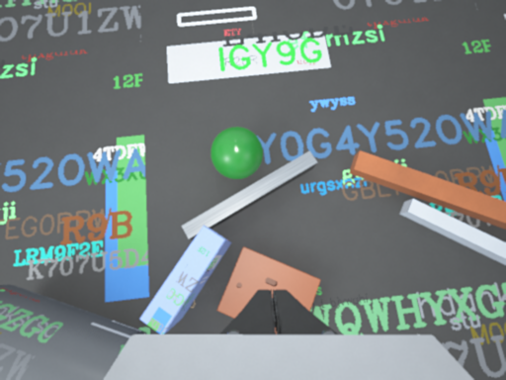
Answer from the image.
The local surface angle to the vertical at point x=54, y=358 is 55°.
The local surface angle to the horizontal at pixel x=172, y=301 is 0°.
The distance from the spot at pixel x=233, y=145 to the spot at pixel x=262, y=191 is 4 centimeters.
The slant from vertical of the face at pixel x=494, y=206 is 90°.
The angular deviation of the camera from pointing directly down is 13°.
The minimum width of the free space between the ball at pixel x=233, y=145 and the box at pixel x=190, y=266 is 4 centimeters.
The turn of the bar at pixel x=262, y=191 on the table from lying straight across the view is 31°.
